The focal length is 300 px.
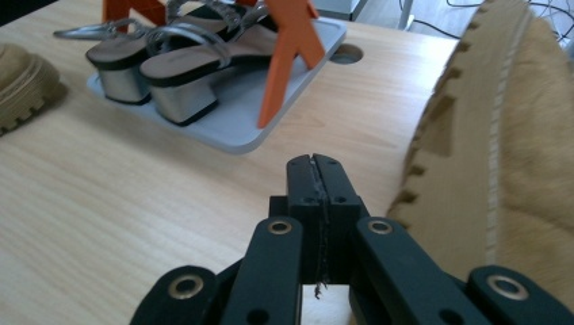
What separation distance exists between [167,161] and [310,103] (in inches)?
6.21

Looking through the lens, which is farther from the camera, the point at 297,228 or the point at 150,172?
the point at 150,172

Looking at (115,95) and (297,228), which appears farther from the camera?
(115,95)

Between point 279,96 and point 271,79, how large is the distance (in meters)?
0.02

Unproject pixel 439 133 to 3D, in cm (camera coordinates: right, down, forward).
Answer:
(9.2, -1.7, 17.7)

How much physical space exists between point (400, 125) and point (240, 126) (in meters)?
0.16

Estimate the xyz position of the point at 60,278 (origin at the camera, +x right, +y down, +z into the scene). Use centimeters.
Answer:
(-16.5, 8.5, 21.3)

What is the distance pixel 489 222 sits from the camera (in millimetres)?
124

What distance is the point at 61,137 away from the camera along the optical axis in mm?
306

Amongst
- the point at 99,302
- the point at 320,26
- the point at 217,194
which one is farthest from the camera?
the point at 320,26

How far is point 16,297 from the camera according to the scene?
0.21 meters

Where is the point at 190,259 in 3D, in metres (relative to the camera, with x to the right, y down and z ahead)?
(-0.071, 0.072, 0.216)

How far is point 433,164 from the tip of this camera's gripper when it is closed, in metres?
0.08

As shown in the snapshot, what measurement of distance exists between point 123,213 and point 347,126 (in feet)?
0.71

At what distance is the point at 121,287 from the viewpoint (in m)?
0.21

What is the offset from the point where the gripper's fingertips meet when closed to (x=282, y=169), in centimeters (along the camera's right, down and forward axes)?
(-1.2, 0.1, 15.1)

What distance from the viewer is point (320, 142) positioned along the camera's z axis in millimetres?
282

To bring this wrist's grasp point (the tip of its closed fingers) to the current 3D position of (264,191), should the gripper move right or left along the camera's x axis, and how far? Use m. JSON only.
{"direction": "left", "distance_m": 0.027}

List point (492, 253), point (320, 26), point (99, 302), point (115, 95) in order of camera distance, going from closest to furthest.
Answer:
point (492, 253) → point (99, 302) → point (115, 95) → point (320, 26)

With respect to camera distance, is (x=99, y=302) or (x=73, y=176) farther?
(x=73, y=176)

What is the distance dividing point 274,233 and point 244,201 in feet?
0.58

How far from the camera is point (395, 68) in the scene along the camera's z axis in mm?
351

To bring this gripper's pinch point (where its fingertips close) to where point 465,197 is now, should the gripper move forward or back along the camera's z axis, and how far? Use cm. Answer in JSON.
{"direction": "forward", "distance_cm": 2.2}

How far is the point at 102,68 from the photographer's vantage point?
0.28m

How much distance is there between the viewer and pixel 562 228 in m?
0.12

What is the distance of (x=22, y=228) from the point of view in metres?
0.24

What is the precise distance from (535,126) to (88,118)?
1.275 feet
